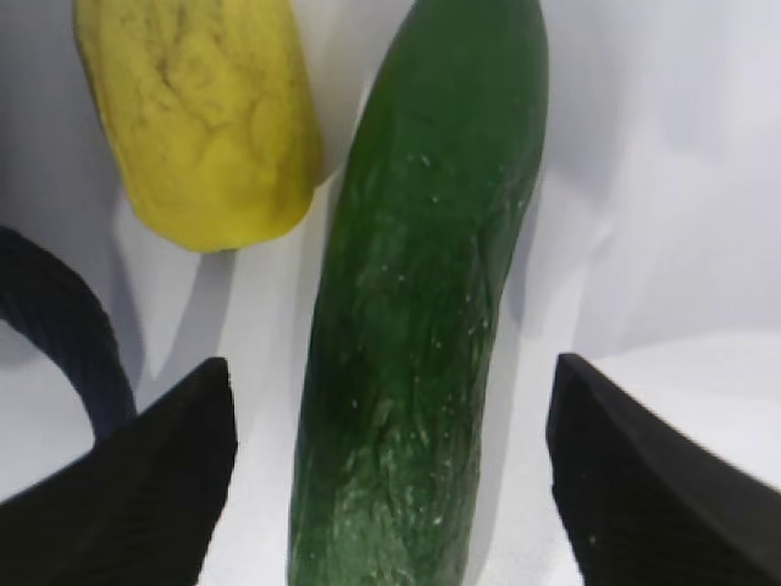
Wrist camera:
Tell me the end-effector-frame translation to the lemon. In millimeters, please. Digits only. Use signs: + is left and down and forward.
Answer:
34, -53, 15
